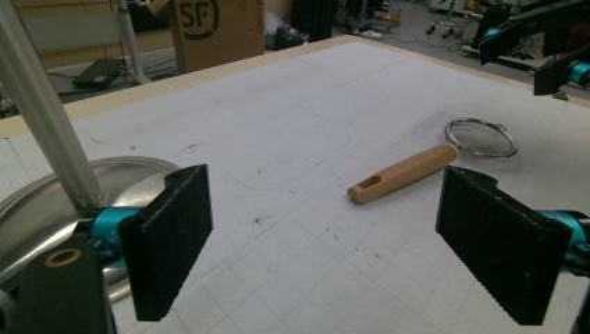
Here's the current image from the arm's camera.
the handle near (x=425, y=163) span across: 0.019 meters
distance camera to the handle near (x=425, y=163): 0.272 meters
